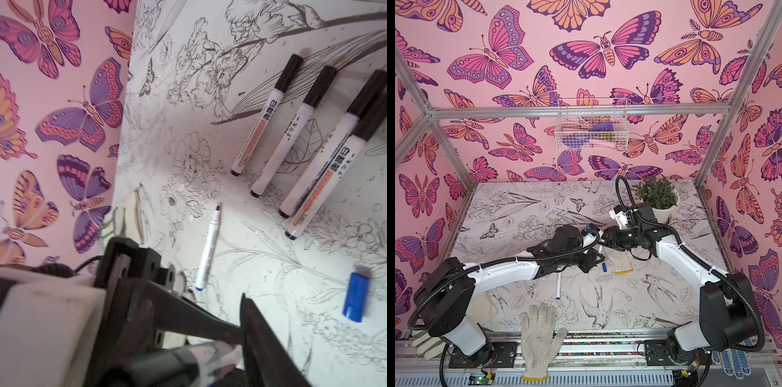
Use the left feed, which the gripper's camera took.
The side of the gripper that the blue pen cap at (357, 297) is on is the right.
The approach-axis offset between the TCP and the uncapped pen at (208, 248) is 0.186 metres.
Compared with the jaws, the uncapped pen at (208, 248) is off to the right.
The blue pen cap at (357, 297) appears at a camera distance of 0.176 metres.
